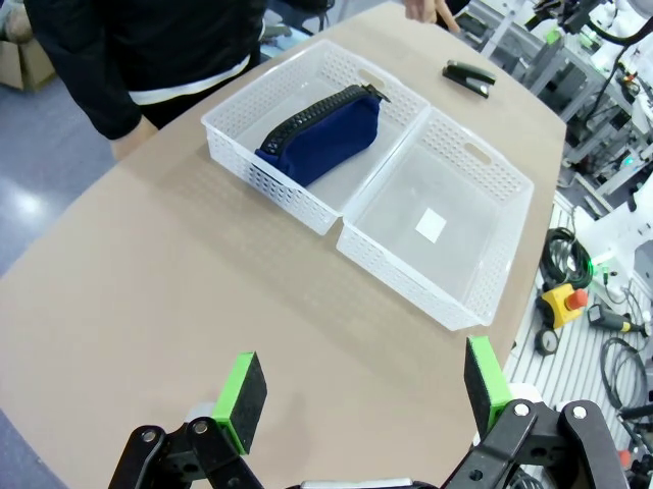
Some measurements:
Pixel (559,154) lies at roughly 29in from the camera.
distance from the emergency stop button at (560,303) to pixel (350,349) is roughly 20in
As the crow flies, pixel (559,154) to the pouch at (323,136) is 25in.
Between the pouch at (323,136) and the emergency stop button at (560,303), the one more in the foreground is the pouch.
